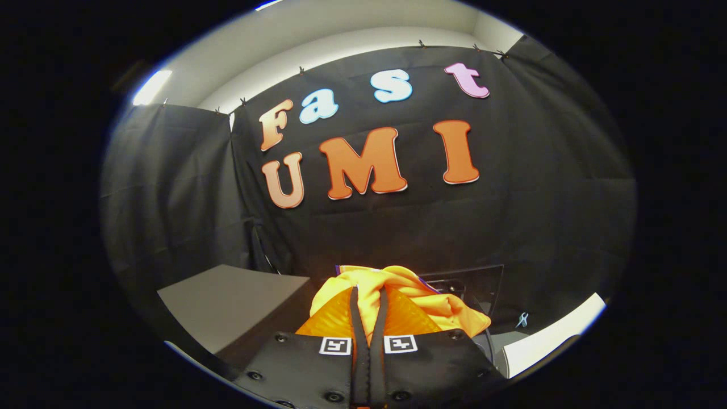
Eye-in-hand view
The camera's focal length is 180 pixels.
### What's the depth of the surface at (245, 139) in this frame in centimetres?
The z-distance from the camera to the surface at (245, 139) is 96.4cm.

### Tell me by how much the surface at (266, 292) is farther from the camera than the surface at (398, 335). Measure in centimetres.
The offset in depth of the surface at (266, 292) relative to the surface at (398, 335) is 24.0cm.

### does the camera sit more than 110cm from the surface at (367, 179)
no

### How far does the camera sit from the surface at (450, 150) in centimetres?
In this image, the depth of the surface at (450, 150) is roughly 67.9cm.

